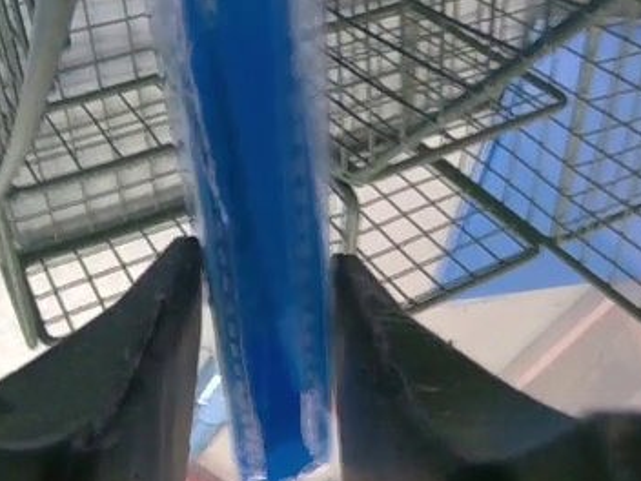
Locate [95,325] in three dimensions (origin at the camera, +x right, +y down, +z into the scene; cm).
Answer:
(-3.0, 1.1, 10.3)

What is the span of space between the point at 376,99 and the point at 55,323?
0.518ft

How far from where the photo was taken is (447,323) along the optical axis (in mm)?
448

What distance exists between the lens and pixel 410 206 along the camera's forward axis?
37.6 centimetres

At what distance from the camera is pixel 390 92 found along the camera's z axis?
324mm

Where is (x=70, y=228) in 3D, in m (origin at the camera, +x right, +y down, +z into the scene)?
(-0.092, -0.004, 0.282)

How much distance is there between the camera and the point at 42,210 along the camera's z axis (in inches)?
10.66

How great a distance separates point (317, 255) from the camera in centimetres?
11.8

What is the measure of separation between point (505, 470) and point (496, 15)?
1.021 ft

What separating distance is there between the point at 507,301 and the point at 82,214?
0.27 metres

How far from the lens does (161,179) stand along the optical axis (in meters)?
0.29

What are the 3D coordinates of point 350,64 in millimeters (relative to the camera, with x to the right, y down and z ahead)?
(12, -70, 306)

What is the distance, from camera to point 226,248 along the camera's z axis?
0.11 m

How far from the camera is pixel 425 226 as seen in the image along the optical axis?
39.0 centimetres

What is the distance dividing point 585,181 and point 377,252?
0.426ft

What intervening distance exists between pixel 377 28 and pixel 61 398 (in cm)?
25.1

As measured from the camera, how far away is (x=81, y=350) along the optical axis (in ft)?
0.31
